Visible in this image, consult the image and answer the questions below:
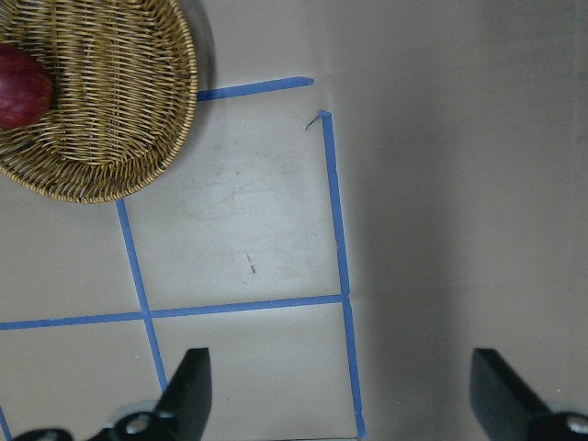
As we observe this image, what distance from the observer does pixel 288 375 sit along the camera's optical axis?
1.663 ft

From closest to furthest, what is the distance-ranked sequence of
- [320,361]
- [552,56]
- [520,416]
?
1. [520,416]
2. [552,56]
3. [320,361]

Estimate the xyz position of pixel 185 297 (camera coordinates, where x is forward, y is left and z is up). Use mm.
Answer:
(491, 128, -86)

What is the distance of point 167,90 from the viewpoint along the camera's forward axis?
1.390 feet

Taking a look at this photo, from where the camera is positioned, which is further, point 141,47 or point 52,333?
point 52,333

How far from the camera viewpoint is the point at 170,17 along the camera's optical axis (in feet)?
1.268

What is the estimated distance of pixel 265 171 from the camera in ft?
1.466

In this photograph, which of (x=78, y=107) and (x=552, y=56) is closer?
(x=552, y=56)

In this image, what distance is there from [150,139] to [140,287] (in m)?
0.171

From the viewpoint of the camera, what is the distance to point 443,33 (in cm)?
40.1

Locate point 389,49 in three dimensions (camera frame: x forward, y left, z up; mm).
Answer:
(408, -89, 166)

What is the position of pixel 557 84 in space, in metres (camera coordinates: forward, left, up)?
(0.406, -0.249, 0.132)

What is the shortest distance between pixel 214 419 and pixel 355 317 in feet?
0.734

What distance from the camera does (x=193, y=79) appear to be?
39.5 centimetres

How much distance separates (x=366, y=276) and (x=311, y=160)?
0.140 meters

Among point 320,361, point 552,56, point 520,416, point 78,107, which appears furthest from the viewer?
point 320,361

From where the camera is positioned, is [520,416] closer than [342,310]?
Yes

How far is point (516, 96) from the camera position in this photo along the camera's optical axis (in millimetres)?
411

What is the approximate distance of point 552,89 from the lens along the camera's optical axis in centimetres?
40.7

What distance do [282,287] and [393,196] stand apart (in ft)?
0.518

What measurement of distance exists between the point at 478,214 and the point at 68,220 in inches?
17.52

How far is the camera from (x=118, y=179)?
43.8cm

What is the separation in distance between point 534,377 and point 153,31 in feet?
1.804
